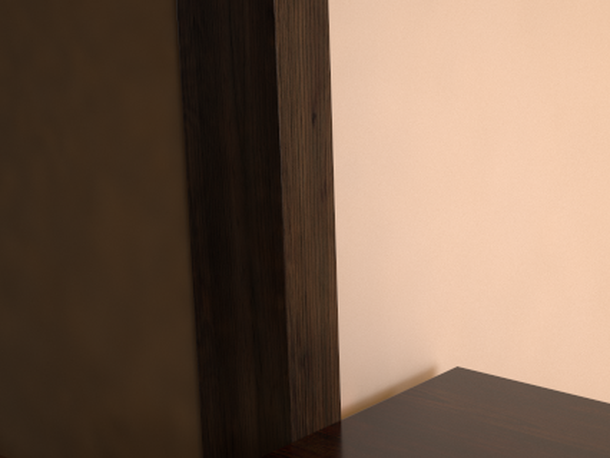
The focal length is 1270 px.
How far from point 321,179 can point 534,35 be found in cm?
60

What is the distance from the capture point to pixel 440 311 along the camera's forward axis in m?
2.01

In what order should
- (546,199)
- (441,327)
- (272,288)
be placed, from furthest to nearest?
(546,199), (441,327), (272,288)

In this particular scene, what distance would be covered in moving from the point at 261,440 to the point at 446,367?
403 mm

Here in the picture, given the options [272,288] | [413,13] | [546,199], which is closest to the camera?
[272,288]

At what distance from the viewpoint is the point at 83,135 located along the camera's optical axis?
1934 mm

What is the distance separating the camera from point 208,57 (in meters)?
1.70

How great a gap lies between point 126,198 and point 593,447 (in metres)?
0.76

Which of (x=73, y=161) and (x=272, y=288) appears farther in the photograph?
(x=73, y=161)

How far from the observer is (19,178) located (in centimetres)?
207

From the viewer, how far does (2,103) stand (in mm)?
2062

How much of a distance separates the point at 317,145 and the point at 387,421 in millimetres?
409

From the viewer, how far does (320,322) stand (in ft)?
5.72

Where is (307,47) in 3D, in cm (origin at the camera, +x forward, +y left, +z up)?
(165, 0, 24)

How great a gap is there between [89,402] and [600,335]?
3.24ft

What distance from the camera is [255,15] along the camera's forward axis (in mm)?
1622

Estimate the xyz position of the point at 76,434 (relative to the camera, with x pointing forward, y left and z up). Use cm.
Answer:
(210, 38, -34)

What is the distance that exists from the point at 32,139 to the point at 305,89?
22.3 inches

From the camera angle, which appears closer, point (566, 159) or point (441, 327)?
point (441, 327)

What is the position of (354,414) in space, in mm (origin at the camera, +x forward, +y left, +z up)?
(1823, -71, -267)

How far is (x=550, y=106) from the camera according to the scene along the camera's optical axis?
2179 mm

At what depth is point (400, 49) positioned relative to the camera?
185 centimetres

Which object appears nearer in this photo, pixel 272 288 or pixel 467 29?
pixel 272 288
